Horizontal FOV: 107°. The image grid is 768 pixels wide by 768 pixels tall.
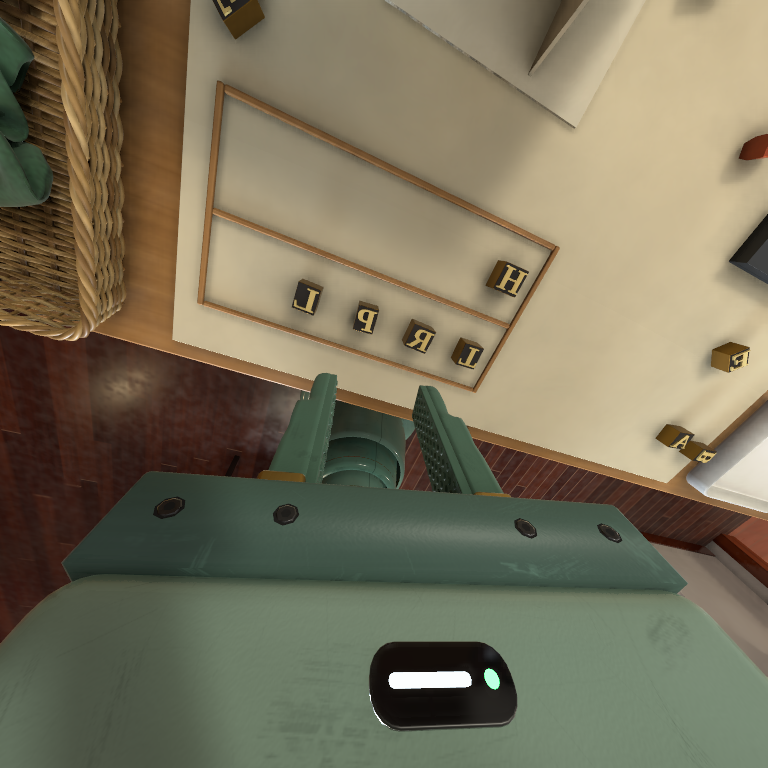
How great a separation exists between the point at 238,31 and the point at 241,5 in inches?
0.76

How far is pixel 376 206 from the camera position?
0.28m

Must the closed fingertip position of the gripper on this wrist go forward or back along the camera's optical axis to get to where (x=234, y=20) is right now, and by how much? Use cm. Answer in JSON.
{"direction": "forward", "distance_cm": 5.1}

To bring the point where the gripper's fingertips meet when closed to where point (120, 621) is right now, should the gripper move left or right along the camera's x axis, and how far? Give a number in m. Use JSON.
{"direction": "left", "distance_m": 0.030}

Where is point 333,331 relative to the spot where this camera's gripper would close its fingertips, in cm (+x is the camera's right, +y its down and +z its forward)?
(-5.4, -6.7, 17.5)

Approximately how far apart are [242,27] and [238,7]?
16 millimetres

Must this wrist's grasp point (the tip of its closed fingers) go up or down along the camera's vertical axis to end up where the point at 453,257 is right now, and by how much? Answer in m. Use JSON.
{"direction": "up", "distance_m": 0.140}

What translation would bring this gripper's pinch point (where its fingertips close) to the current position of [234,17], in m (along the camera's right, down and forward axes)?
(-0.102, -0.266, 0.048)

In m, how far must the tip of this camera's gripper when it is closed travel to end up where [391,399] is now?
0.22

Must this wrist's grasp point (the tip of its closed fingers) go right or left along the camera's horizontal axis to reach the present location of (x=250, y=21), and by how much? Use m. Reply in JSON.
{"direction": "left", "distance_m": 0.095}

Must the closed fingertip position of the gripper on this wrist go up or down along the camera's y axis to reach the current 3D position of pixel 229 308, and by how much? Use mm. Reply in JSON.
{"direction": "up", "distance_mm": 88}

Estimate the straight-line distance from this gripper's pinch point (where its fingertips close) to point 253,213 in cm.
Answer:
23.8

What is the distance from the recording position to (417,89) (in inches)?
9.39

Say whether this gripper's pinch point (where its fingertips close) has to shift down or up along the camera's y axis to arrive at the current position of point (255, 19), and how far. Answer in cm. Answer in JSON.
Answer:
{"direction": "up", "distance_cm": 27.7}

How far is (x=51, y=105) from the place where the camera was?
9.08 inches

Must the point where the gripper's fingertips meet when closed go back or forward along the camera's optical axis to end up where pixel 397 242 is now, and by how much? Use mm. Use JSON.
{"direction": "forward", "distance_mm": 138}

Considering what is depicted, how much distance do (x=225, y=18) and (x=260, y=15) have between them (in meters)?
0.03

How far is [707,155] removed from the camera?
0.27 meters

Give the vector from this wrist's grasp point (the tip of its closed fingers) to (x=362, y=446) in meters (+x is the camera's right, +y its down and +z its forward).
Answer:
(-0.053, 0.160, 0.606)

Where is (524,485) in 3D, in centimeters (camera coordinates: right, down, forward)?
(82.7, 59.8, 167.3)
